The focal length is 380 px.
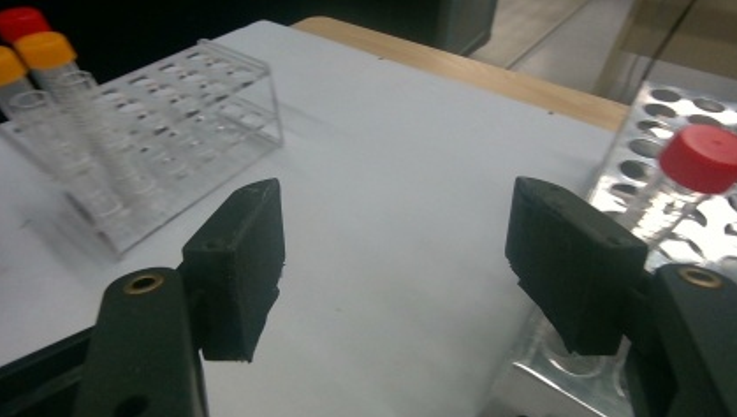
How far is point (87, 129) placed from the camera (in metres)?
0.22

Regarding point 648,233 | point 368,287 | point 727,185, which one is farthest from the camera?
point 368,287

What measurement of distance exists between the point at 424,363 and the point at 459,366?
0.02 meters

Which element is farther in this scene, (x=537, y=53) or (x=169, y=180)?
(x=537, y=53)

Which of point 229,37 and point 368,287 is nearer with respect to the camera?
point 368,287

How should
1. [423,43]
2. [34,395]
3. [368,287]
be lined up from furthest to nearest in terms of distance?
[423,43] → [368,287] → [34,395]

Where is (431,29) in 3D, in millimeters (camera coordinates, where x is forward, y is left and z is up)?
(1447, -241, 681)

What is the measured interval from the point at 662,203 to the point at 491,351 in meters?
0.12

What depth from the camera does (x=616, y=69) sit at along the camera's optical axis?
4.604 feet

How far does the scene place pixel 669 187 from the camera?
0.389 feet

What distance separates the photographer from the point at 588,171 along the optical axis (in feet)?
1.00

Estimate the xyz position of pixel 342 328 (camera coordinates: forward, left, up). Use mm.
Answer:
(213, 15, -67)

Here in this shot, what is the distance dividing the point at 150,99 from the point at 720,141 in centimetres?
29.0

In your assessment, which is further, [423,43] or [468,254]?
[423,43]

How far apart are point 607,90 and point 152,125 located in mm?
1677

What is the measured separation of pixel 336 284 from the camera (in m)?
0.23

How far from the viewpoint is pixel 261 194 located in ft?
0.30

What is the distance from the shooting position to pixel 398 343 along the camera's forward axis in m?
0.21

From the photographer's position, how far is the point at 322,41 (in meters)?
0.48

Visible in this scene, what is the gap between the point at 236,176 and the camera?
0.30 m

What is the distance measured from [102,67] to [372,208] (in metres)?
0.60

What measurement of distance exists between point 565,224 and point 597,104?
1.342ft

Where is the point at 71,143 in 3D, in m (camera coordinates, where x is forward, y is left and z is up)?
(0.216, 0.169, 0.037)
